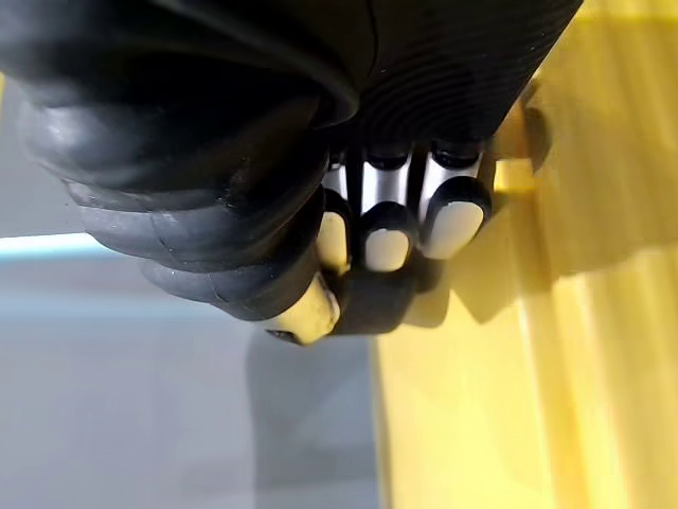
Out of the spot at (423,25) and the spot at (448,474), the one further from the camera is the spot at (448,474).
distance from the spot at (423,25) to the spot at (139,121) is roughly 2 inches
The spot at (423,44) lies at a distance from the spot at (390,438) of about 5 inches.
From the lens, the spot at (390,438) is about 5 inches away.
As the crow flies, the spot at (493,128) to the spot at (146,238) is 4 inches.
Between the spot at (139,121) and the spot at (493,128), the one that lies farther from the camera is the spot at (493,128).
